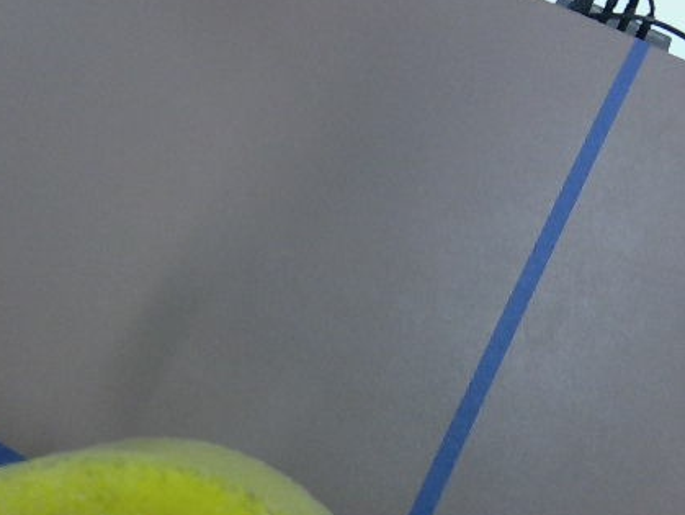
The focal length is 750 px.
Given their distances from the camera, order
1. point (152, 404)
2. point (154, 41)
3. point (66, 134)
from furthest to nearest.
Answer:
point (154, 41), point (66, 134), point (152, 404)

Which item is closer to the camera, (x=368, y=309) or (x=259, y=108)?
(x=368, y=309)

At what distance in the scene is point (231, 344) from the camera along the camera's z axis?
390 mm

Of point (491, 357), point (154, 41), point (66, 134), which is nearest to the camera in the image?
point (491, 357)

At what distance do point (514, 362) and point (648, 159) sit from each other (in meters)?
0.158

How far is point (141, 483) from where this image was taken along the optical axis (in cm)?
13.6

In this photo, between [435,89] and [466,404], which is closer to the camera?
[466,404]

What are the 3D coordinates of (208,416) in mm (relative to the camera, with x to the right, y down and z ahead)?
(-67, 80, 373)

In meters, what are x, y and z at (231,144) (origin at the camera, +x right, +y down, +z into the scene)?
(-0.065, -0.066, 0.443)

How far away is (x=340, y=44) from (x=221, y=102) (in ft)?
0.280

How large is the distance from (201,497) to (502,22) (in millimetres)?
431

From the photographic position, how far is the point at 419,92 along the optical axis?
1.542 ft

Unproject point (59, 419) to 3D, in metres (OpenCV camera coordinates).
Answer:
(-0.141, 0.081, 0.365)

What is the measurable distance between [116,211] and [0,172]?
0.072m

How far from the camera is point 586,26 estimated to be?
0.503m

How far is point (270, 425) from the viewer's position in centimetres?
37.4

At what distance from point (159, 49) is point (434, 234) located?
0.204 meters

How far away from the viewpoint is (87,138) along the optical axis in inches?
17.17

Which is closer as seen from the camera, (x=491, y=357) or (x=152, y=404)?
(x=152, y=404)

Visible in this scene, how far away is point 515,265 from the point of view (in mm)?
425

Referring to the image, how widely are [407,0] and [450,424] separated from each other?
0.906 feet

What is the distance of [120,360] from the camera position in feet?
1.249

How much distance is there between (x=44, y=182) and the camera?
42.1 cm
